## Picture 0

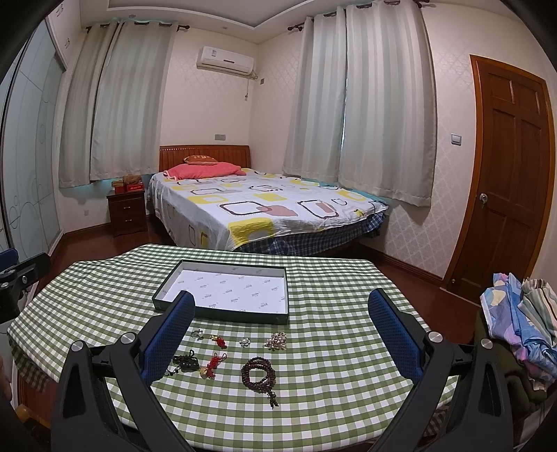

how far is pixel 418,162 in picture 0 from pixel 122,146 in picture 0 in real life 2.99 metres
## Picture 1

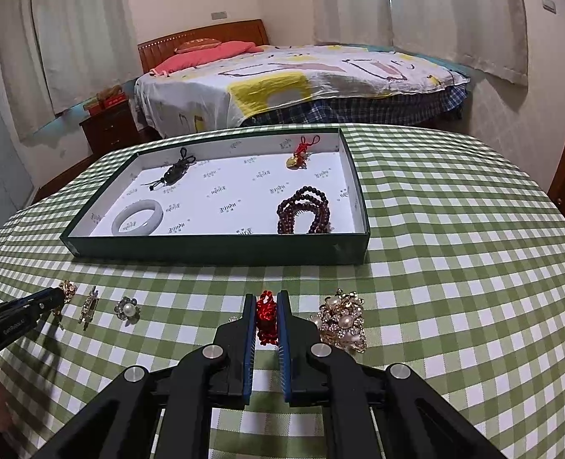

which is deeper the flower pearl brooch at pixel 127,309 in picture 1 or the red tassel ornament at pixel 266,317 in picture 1 The flower pearl brooch
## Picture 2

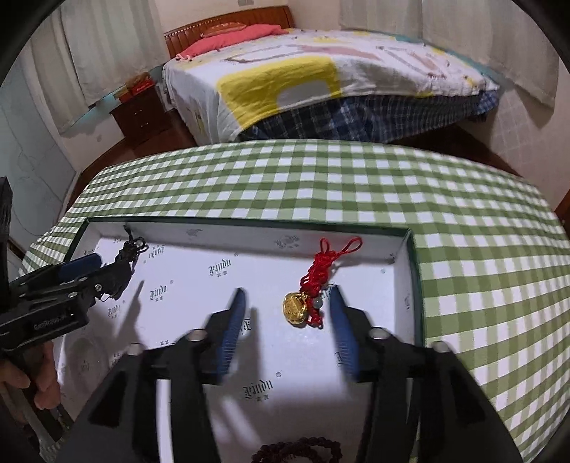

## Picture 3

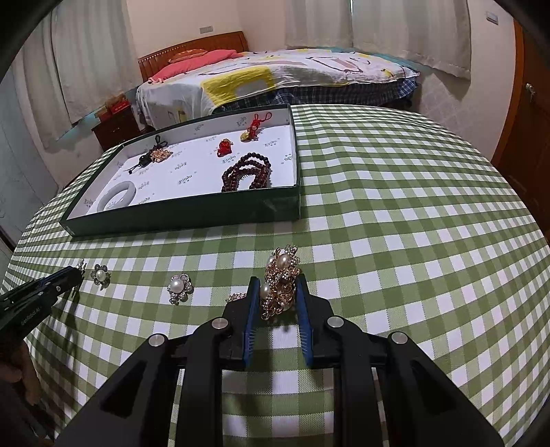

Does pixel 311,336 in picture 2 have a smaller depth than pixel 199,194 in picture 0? Yes
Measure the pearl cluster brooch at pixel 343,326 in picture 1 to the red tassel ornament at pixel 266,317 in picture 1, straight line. 0.06 metres
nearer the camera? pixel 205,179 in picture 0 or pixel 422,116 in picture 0 Pixel 422,116 in picture 0
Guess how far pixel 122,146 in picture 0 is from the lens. 1.82 metres
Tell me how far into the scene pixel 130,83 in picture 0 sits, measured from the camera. 1.56 metres
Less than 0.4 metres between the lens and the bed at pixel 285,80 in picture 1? No
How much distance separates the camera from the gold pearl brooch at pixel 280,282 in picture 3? 0.12 metres
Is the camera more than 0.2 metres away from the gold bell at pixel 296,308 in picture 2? No
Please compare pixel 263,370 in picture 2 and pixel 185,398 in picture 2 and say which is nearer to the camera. Pixel 185,398 in picture 2
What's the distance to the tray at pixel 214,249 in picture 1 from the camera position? 0.20 metres
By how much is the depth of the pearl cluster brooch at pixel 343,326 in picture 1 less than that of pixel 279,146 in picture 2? 0.12 metres
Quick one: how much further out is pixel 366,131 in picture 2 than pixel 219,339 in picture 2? 0.32 metres
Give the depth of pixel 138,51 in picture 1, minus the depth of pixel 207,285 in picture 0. 1.05 metres
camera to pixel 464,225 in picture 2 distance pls 0.16 metres
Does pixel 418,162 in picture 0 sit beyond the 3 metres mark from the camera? No
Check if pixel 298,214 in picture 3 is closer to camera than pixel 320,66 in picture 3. Yes
